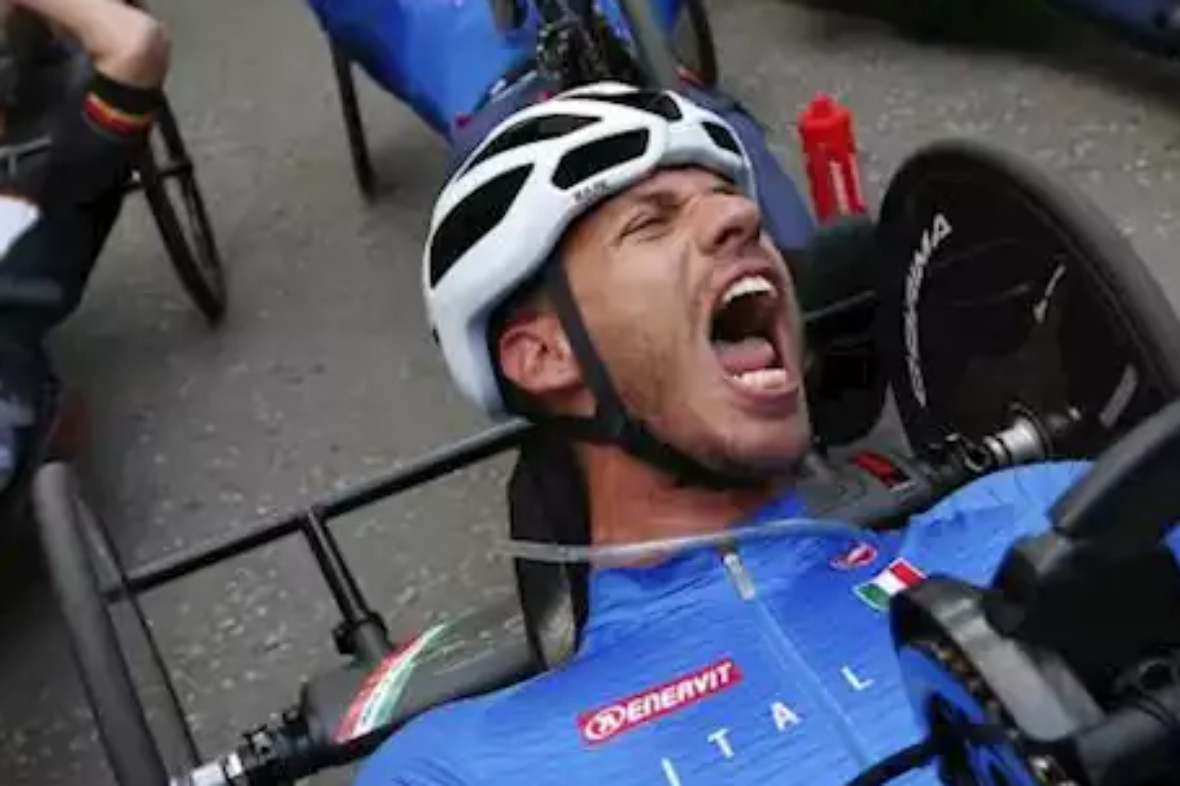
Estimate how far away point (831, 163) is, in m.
3.863
